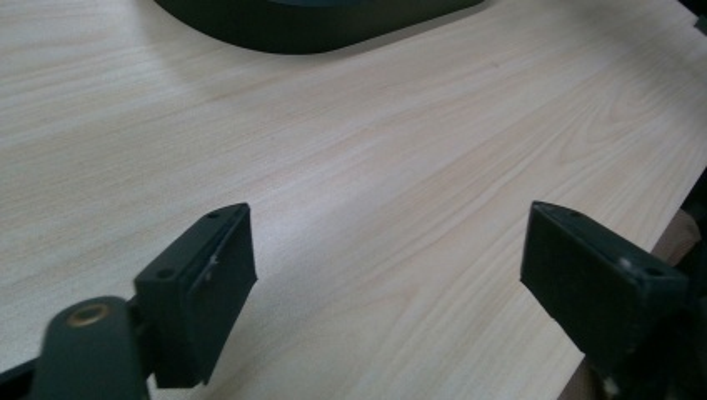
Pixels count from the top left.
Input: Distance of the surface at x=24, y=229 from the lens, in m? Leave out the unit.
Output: 0.119
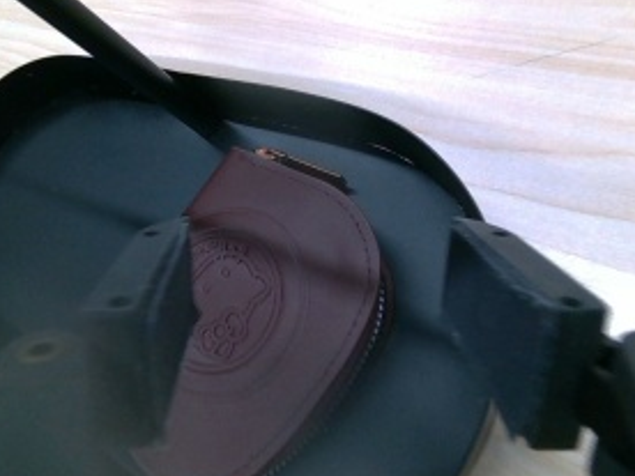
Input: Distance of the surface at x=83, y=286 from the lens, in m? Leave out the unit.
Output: 0.223
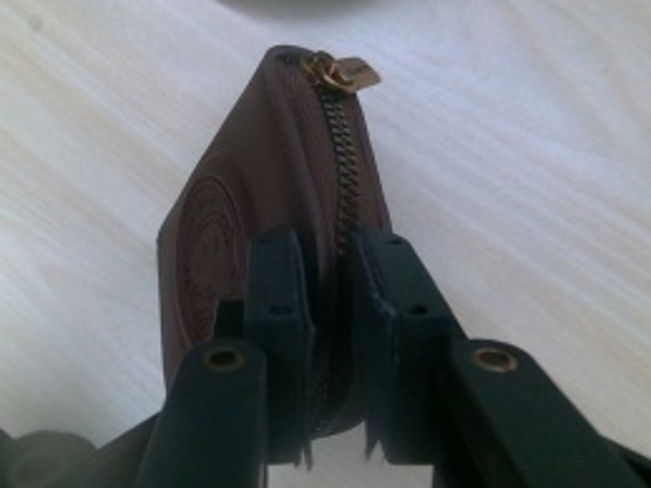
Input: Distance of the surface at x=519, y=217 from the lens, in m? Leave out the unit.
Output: 0.206
